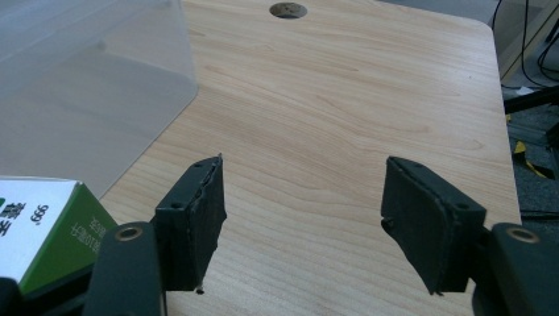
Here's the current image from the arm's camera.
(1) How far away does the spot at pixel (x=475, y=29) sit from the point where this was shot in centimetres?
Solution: 35.9
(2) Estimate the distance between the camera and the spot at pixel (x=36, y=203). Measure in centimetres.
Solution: 8.1
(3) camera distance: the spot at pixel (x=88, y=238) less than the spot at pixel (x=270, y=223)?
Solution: yes
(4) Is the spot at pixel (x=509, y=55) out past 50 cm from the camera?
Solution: yes
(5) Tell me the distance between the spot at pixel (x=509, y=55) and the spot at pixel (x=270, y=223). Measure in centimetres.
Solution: 150.0
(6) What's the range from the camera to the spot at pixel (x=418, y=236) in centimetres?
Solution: 8.2
